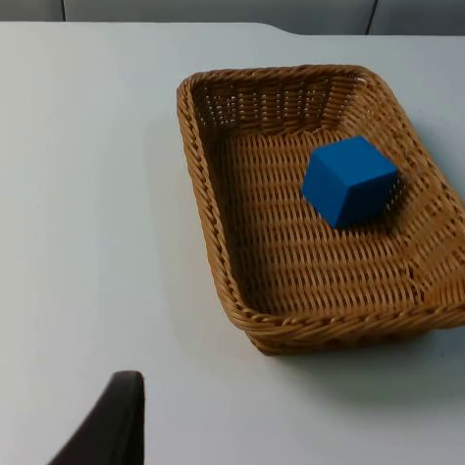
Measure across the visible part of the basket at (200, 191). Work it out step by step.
Physical span ≈ 19.8 cm
Edges: (202, 225), (442, 177)
Apparent span = √((442 − 202)² + (225 − 177)²) = 245 px
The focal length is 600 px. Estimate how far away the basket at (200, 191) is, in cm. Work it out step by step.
Depth = focal length × physical span / apparent span = 600 × 19.8 / 245 = 48.5 cm
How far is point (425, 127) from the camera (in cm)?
63.7
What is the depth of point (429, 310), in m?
0.399
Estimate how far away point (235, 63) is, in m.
0.707
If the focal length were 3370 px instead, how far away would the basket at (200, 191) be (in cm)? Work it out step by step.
Depth = focal length × physical span / apparent span = 3370 × 19.8 / 245 = 272.4 cm
